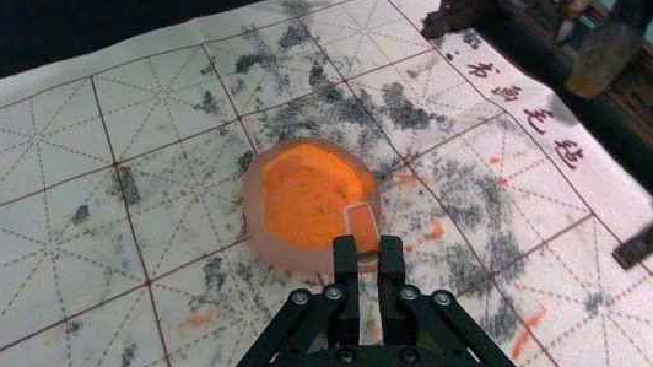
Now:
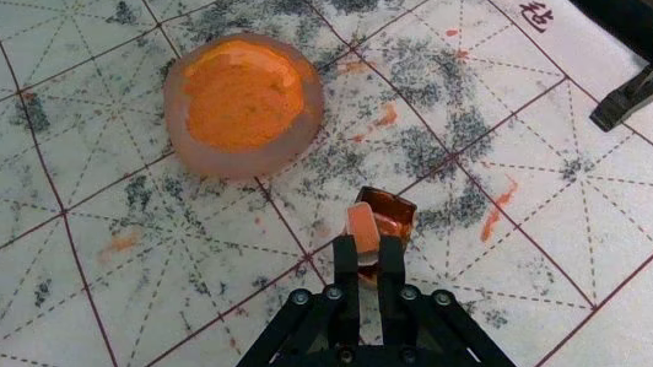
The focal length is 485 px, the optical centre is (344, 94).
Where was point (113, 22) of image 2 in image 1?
[199, 110]
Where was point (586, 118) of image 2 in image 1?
[608, 255]
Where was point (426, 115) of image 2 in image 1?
[469, 235]
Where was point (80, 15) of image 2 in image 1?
[171, 99]
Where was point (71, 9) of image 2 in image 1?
[164, 92]
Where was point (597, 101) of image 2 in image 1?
[619, 240]
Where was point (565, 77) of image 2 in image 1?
[591, 214]
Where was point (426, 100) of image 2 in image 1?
[469, 220]
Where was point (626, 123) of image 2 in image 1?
[644, 265]
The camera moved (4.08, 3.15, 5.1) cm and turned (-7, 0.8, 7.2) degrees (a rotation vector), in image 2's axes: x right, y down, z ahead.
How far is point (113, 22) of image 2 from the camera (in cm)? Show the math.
Same point in image 1: (199, 110)
Lens distortion: small
With the camera's turn undone = (199, 110) rotated by (7, -0.8, -7.2) degrees = (191, 69)
Parallax in x = 191 − 113 = 78 px
Pixels from centre = 191 − 344 = -153 px
Depth = (focal length × move right − pixels from centre × move ahead) / parallax = (485 × 4.08 − (-153) × 5.1) / 78 = (1978.8 − (-780.3)) / 78 = 2759.1 / 78 = 35.4 cm
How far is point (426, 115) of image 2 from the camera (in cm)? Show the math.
Same point in image 1: (469, 235)
Lens distortion: small
With the camera's turn undone = (469, 235) rotated by (7, -0.8, -7.2) degrees = (471, 157)
Parallax in x = 471 − 426 = 45 px
Pixels from centre = 471 − 344 = 127 px
Depth = (focal length × move right − pixels from centre × move ahead) / parallax = (485 × 4.08 − 127 × 5.1) / 45 = (1978.8 − 647.7) / 45 = 1331.1 / 45 = 29.6 cm
